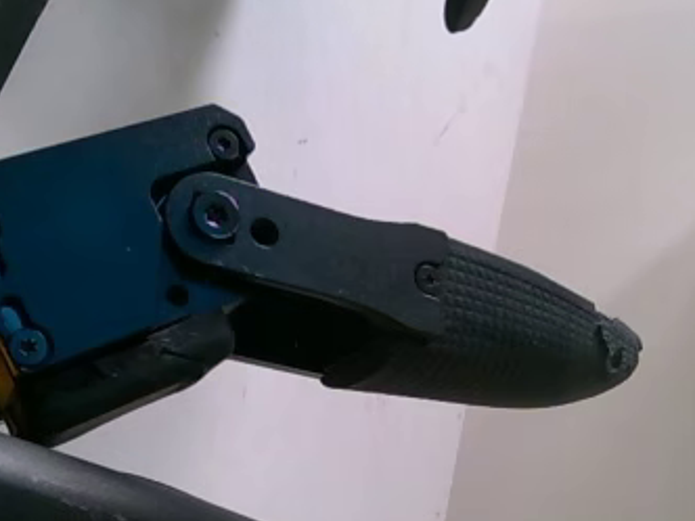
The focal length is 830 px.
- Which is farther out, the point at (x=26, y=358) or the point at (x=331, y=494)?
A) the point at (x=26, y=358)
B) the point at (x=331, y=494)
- B) the point at (x=331, y=494)
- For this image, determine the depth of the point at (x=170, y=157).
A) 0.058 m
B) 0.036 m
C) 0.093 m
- C) 0.093 m
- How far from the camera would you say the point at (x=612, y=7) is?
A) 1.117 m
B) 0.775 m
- A) 1.117 m
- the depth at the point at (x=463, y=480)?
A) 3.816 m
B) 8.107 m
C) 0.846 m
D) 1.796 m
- C) 0.846 m
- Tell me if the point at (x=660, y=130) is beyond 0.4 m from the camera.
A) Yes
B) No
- A) Yes
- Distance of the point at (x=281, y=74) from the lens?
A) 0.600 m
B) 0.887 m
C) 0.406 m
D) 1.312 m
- C) 0.406 m
